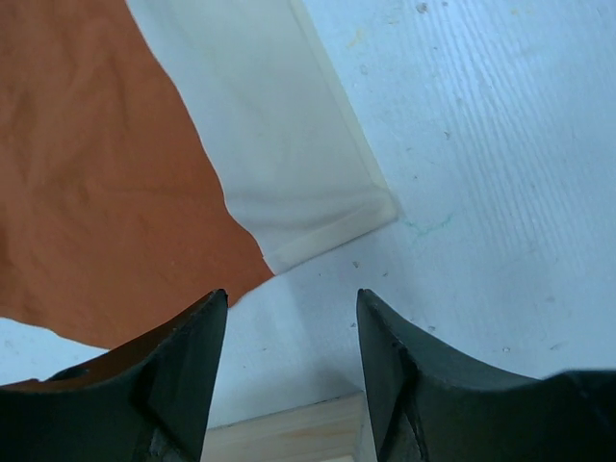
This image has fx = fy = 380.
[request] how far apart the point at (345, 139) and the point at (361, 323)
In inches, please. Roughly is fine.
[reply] About 4 inches.
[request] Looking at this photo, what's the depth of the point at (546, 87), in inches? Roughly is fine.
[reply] About 6 inches.
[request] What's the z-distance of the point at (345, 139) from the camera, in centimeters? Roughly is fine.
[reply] About 18 centimeters.
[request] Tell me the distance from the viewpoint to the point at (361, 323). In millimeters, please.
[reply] About 140 millimeters.
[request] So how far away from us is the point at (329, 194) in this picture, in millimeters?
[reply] About 191 millimeters.
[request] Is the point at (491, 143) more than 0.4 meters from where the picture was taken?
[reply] Nope.
